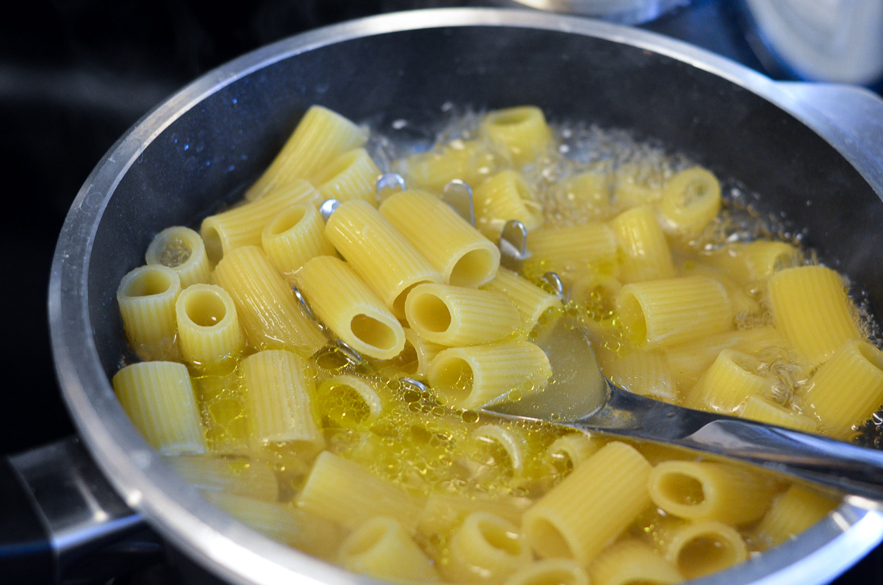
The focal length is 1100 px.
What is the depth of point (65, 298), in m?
0.296
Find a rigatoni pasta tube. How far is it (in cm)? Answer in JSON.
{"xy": [590, 504], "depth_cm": 29.9}
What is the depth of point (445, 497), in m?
0.310
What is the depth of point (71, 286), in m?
0.299
